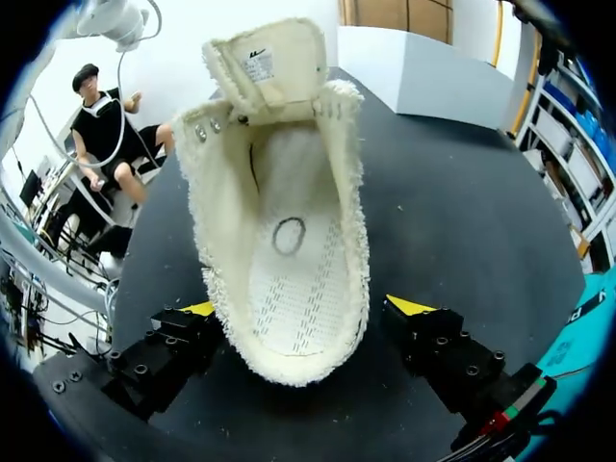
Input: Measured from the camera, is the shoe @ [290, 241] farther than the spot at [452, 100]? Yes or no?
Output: no
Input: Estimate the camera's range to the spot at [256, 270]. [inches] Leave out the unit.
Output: 4.9
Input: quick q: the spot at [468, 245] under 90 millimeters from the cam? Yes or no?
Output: no
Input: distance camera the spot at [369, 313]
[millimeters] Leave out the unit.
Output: 119
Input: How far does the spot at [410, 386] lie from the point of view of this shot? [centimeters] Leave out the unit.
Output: 8.7
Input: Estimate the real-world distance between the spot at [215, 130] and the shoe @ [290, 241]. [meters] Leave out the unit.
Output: 0.087
